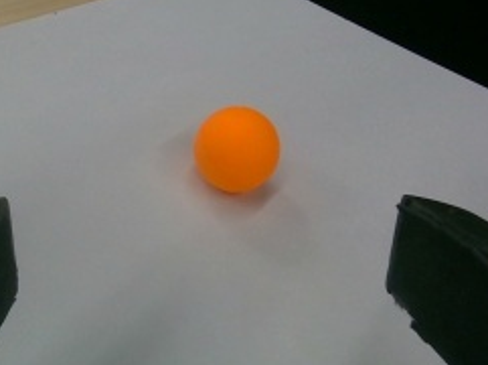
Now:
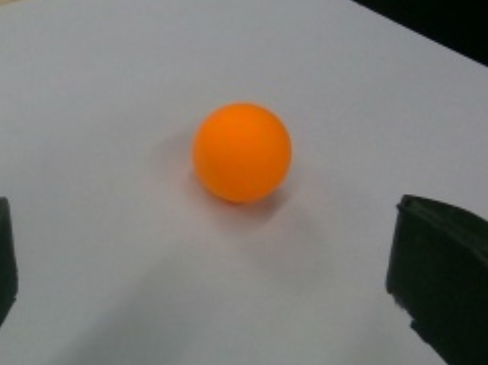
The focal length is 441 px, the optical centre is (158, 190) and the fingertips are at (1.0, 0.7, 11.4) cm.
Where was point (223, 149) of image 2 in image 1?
[221, 146]
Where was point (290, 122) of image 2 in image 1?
[279, 123]
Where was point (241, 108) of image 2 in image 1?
[236, 110]
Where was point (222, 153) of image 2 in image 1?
[220, 150]
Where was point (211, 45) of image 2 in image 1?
[209, 57]
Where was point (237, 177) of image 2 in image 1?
[233, 170]
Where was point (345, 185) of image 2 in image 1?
[330, 179]
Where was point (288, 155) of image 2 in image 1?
[277, 151]
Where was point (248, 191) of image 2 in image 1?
[243, 183]
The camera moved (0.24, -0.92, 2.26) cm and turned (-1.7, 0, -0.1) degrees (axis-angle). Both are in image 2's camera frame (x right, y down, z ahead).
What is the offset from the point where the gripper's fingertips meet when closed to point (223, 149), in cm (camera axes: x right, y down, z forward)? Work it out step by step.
In image 1: (221, 146)
Lens distortion: small
Without the rotation = (221, 146) rotated by (1.7, 0, 0.1) degrees = (221, 133)
Parallax in y = 133 − 149 = -16 px
Pixels from centre = 133 − 190 = -57 px
Depth = (focal length × move down − pixels from centre × move ahead) / parallax = (441 × (-0.92) − (-57) × 2.26) / (-16) = (-405.72 − (-128.82)) / (-16) = -276.9 / (-16) = 17.3 cm
Right of the camera = (x − centre x) × depth / focal length = (223 − 158) × 17.3 / 441 = 2.5 cm
Down from the camera = (y − centre y) × depth / focal length = (149 − 190) × 17.3 / 441 = -1.6 cm
Offset = (right, down, depth) − fingertips = (2.5, -1.6, 17.3) − (1.0, 0.7, 11.4) = (1.5, -2.3, 5.9) cm
Between the fingers? no
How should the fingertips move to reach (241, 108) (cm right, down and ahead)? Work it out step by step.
In image 1: (236, 110)
Lens distortion: small
Without the rotation = (236, 110) rotated by (1.7, 0, 0.1) degrees = (237, 97)
Parallax in y = 97 − 108 = -11 px
Pixels from centre = 97 − 190 = -93 px
Depth = (focal length × move down − pixels from centre × move ahead) / parallax = (441 × (-0.92) − (-93) × 2.26) / (-11) = (-405.72 − (-210.18)) / (-11) = -195.54 / (-11) = 17.8 cm
Right of the camera = (x − centre x) × depth / focal length = (241 − 158) × 17.8 / 441 = 3.4 cm
Down from the camera = (y − centre y) × depth / focal length = (108 − 190) × 17.8 / 441 = -3.3 cm
Offset = (right, down, depth) − fingertips = (3.4, -3.3, 17.8) − (1.0, 0.7, 11.4) = (2.4, -4.0, 6.4) cm
Between the fingers? no
